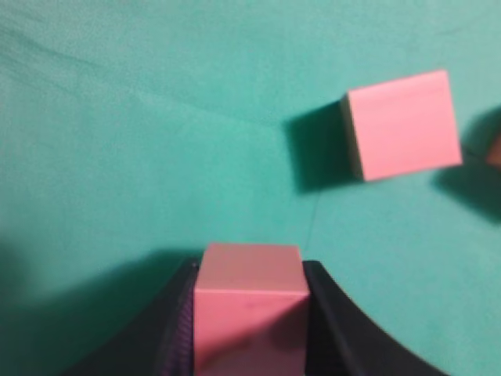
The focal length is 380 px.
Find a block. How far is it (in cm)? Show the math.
Location: (251, 297)
Opposite edges: (194, 309), (307, 309)
Size in the image = 307 - 194 = 113 px
True size ≈ 2.9 cm
Distance = focal length * true size / size in the image = 380 * 2.9 / 113 = 9.8 cm
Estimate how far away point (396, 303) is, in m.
0.158
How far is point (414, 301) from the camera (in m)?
0.157
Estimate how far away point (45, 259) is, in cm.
17.6
